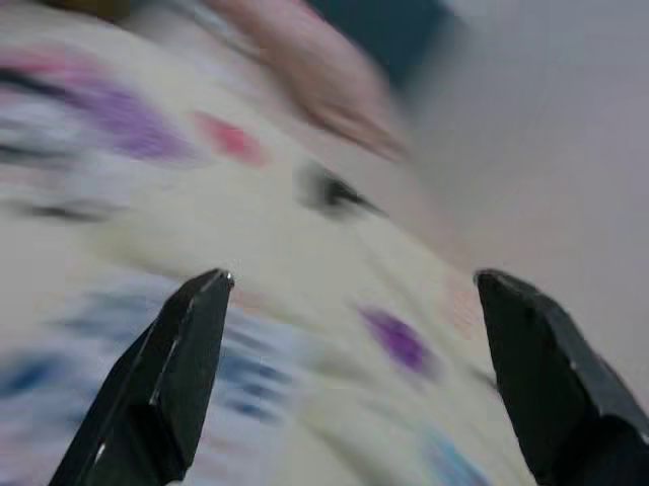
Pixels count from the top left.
Input: How far into the scene is the spot at (165, 323), counting from the camera?
[A] 11 centimeters
[B] 4 centimeters
[C] 8 centimeters
[D] 6 centimeters
Output: C
Input: How far into the scene is the spot at (212, 354), counting from the camera?
[A] 15 centimeters
[B] 10 centimeters
[C] 6 centimeters
Output: B
Input: How far into the scene is the spot at (619, 440), counting from the camera?
[A] 6 centimeters
[B] 3 centimeters
Output: A
Input: How far into the scene is the spot at (576, 419), counting from the camera?
[A] 7 centimeters
[B] 14 centimeters
Output: A
Input: How far into the scene is the spot at (564, 437), counting from the camera?
[A] 4 centimeters
[B] 7 centimeters
Output: B
Input: How far into the scene is the spot at (554, 444), counting from the camera?
[A] 7 centimeters
[B] 4 centimeters
[C] 1 centimeter
[D] 2 centimeters
Output: A
Input: camera to the spot at (618, 388) distance pls
[A] 4 centimeters
[B] 7 centimeters
Output: B
